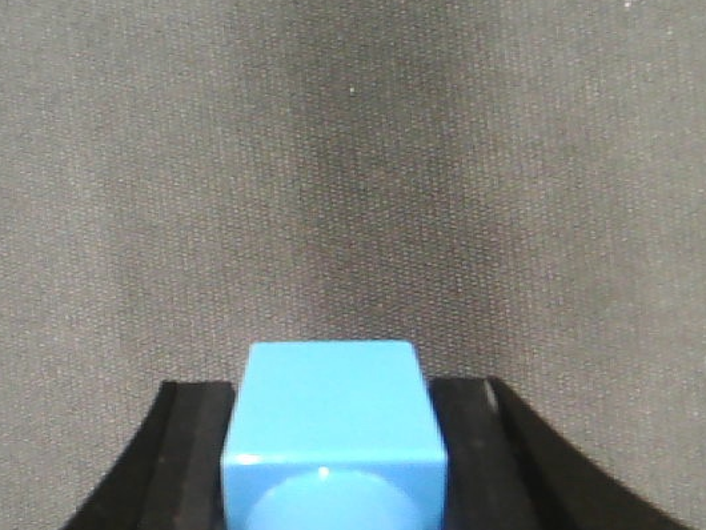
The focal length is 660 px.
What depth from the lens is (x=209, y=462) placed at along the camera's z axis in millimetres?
88

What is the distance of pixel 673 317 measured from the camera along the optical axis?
0.222 m

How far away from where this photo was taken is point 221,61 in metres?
0.223

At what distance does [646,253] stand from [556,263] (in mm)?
29

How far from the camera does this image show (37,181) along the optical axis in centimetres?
22.7

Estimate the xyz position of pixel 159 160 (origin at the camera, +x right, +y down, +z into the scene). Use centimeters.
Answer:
(-6.7, -3.6, 22.5)

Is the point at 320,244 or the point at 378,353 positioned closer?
the point at 378,353

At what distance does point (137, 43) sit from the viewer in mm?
224

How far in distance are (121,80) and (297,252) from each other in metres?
0.085

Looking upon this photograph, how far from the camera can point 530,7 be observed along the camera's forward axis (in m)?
0.218

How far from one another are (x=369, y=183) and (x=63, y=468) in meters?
0.146

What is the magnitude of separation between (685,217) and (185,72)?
0.173 meters

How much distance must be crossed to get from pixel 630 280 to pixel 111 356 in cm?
17.7

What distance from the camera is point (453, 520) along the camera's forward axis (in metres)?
0.081

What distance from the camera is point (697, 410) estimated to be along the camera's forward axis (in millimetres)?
223

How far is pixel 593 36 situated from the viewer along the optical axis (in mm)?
217

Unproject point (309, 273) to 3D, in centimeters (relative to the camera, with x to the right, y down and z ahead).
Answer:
(-1.5, 0.3, 22.4)

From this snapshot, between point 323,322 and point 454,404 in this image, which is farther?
point 323,322

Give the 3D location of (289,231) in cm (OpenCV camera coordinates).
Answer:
(-2.2, -1.2, 22.4)

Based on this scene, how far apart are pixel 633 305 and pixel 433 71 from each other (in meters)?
0.102
